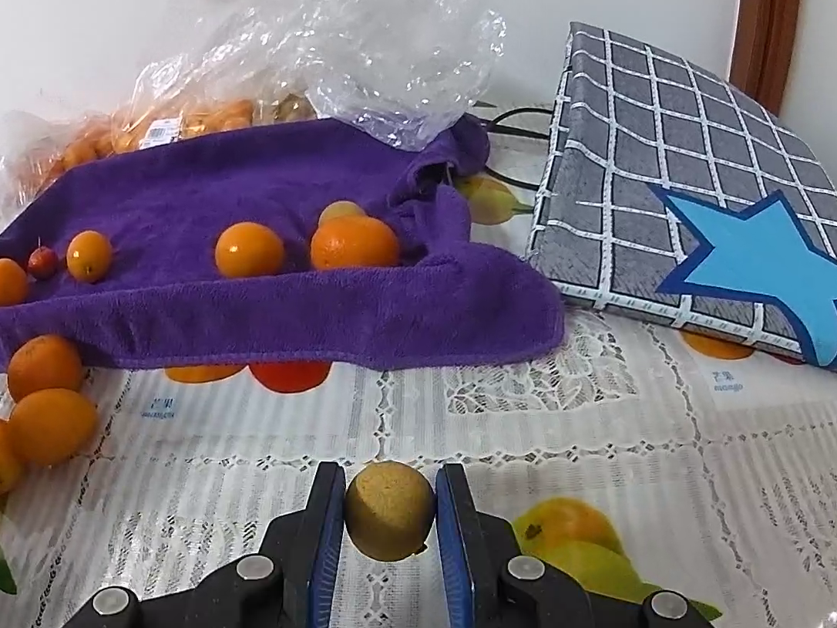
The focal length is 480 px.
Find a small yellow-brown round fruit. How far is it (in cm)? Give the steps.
Pixel: (388, 508)
Endpoints: (389, 460), (389, 562)
Size in the image = 562 - 460 = 102 px
True size ~ 2.5 cm
Distance = focal length * true size / size in the image = 480 * 2.5 / 102 = 11.8 cm
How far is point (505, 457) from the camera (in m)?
0.160
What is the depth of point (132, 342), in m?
0.197
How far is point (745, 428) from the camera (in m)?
0.153
